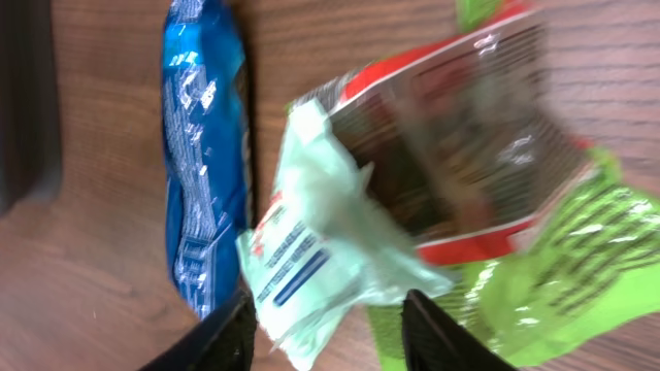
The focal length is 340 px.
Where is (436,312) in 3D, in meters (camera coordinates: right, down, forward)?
(0.025, 0.029, 0.076)

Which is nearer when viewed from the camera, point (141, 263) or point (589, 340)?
point (589, 340)

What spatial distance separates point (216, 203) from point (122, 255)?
0.15 meters

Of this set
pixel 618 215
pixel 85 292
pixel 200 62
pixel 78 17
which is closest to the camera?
pixel 618 215

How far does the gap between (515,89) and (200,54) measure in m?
0.14

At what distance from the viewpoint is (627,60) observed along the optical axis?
0.407 ft

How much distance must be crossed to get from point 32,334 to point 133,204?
256mm

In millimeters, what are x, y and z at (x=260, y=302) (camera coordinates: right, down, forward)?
(-27, 48, 134)

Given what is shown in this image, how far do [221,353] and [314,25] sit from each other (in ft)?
0.52

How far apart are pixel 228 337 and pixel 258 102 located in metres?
0.15

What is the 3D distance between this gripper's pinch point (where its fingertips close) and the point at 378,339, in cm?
10.8

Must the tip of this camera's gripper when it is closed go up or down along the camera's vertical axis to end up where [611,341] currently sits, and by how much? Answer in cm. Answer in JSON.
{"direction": "down", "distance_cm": 3.2}

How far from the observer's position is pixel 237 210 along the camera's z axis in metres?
0.19

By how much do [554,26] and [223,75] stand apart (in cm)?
14.9

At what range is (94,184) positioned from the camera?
0.28m

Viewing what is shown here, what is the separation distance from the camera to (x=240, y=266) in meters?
0.20

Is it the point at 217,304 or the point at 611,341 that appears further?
the point at 217,304

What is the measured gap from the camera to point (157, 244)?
253 mm

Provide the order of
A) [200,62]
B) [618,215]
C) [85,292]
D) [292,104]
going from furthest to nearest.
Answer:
[85,292] → [292,104] → [200,62] → [618,215]

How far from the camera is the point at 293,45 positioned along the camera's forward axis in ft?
0.59

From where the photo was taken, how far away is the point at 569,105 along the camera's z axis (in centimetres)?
13.4

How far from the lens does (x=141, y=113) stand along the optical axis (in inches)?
9.37

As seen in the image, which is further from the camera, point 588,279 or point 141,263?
point 141,263

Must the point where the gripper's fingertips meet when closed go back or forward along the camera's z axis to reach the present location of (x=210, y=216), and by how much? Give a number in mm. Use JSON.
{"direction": "forward", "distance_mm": 85}

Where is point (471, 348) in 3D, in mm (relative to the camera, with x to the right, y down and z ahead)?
(27, 30, 61)

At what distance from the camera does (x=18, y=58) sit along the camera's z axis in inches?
9.85

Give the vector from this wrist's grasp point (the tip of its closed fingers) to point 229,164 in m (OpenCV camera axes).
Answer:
(-0.051, -0.045, 0.082)
